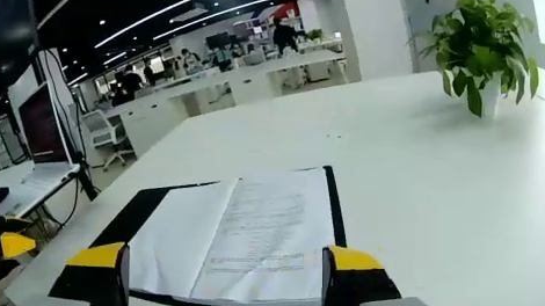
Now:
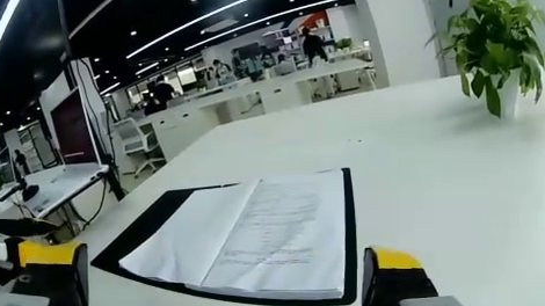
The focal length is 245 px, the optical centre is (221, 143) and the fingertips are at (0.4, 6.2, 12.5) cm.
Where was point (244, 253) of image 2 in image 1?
[231, 260]
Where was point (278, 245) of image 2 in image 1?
[268, 250]
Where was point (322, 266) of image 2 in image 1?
[316, 272]
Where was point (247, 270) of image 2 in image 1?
[237, 279]
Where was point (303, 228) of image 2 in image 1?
[292, 232]
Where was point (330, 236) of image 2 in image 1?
[320, 240]
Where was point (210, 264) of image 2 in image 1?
[196, 273]
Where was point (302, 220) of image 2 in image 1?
[289, 223]
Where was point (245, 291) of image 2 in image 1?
[237, 302]
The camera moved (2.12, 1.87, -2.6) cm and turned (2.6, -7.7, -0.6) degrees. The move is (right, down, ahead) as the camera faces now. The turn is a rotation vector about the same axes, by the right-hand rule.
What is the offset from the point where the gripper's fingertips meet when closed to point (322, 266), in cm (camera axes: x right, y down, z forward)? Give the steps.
In image 1: (316, 272)
Lens distortion: noticeable, but triangulation still works here
With the camera's turn undone = (316, 272) rotated by (-2.6, 7.7, 0.6) degrees = (358, 297)
Shift in x = 358 - 322 = 36 px
Pixels from centre = 358 - 221 = 137 px
Depth = (focal length × move right - pixels from centre × move ahead) / shift = (245 × 2.12 - 137 × (-2.6)) / 36 = (519.4 - (-356.2)) / 36 = 875.6 / 36 = 24.3 cm
Right of the camera ≈ 11.9 cm
Down from the camera ≈ 14.3 cm
From the fingertips = (right, down, depth) - fingertips = (11.9, 14.3, 24.3) - (0.4, 6.2, 12.5) = (11.5, 8.1, 11.8) cm
Between the fingers? no
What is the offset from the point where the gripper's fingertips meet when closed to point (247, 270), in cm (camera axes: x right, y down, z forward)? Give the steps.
In image 1: (237, 279)
Lens distortion: too large to triangulate
Depth by eye ≈ 29.2 cm
Right of the camera ≈ 3.5 cm
Down from the camera ≈ 16.8 cm
From the fingertips = (right, down, depth) - fingertips = (3.5, 16.8, 29.2) - (0.4, 6.2, 12.5) = (3.1, 10.6, 16.7) cm
Between the fingers? no
